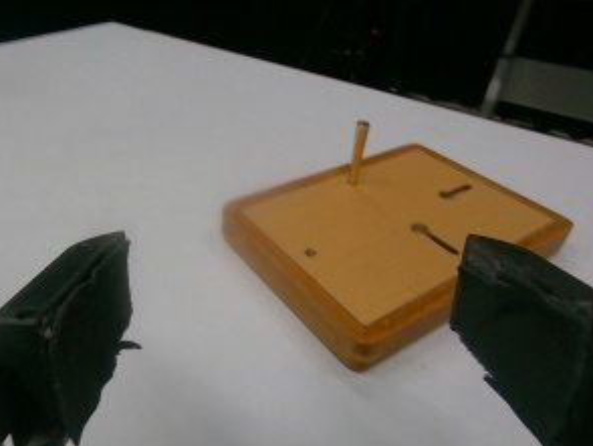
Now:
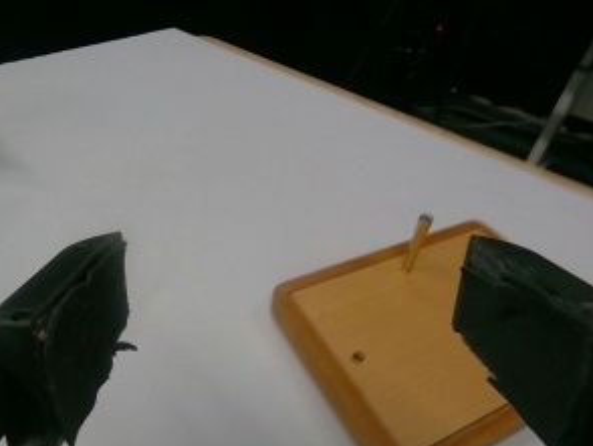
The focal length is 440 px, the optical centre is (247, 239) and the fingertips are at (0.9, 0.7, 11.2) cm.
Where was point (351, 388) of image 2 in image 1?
[306, 277]
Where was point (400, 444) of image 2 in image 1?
[356, 316]
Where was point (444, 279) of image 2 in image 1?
[388, 189]
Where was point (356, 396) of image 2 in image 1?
[310, 283]
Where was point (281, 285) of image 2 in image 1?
[229, 204]
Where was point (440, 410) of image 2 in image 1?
[392, 287]
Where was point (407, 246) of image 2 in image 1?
[351, 166]
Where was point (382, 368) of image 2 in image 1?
[333, 260]
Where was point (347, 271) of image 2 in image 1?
[294, 189]
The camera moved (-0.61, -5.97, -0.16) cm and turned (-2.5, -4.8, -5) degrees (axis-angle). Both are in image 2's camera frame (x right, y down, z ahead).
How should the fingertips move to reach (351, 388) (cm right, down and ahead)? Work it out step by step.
Same point in image 1: (306, 277)
Lens distortion: small
Corrected for the turn = (306, 277) rotated by (2.5, 4.8, 5) degrees = (341, 265)
Parallax in y = 265 − 388 = -123 px
Pixels from centre = 265 − 239 = 26 px
Depth = (focal length × move down − pixels from centre × move ahead) ÷ parallax = (440 × (-5.97) − 26 × (-0.16)) ÷ (-123) = (-2626.8 − (-4.16)) ÷ (-123) = -2622.64 ÷ (-123) = 21.3 cm
Right of the camera = (x − centre x) × depth ÷ focal length = (351 − 247) × 21.3 ÷ 440 = 5.0 cm
Down from the camera = (y − centre y) × depth ÷ focal length = (388 − 239) × 21.3 ÷ 440 = 7.2 cm
From the fingertips = (right, down, depth) − fingertips = (5.0, 7.2, 21.3) − (0.9, 0.7, 11.2) = (4.1, 6.5, 10.1) cm
Between the fingers? no
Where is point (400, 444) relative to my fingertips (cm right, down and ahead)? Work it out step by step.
Same point in image 1: (356, 316)
Lens distortion: small
Corrected for the turn = (356, 316) rotated by (2.5, 4.8, 5) degrees = (389, 309)
Parallax in y = 309 − 444 = -135 px
Pixels from centre = 309 − 239 = 70 px
Depth = (focal length × move down − pixels from centre × move ahead) ÷ parallax = (440 × (-5.97) − 70 × (-0.16)) ÷ (-135) = (-2626.8 − (-11.2)) ÷ (-135) = -2615.6 ÷ (-135) = 19.4 cm
Right of the camera = (x − centre x) × depth ÷ focal length = (400 − 247) × 19.4 ÷ 440 = 6.7 cm
Down from the camera = (y − centre y) × depth ÷ focal length = (444 − 239) × 19.4 ÷ 440 = 9.0 cm
From the fingertips = (right, down, depth) − fingertips = (6.7, 9.0, 19.4) − (0.9, 0.7, 11.2) = (5.8, 8.3, 8.2) cm
Between the fingers? no
